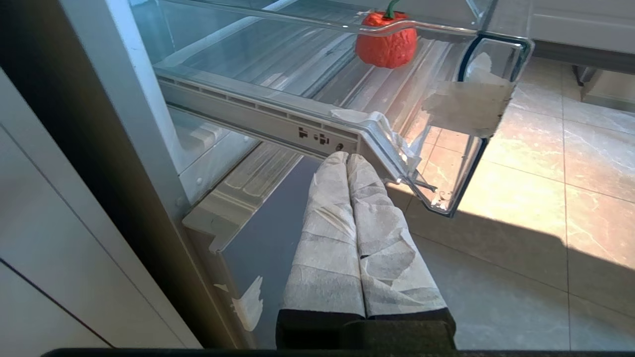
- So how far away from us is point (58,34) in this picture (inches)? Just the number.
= 7.6
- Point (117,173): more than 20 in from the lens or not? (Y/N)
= N.
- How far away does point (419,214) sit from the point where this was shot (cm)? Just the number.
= 132.2
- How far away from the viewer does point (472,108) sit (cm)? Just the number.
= 17.9
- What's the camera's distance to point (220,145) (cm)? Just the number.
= 35.2
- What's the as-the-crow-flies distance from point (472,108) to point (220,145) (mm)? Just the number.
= 257
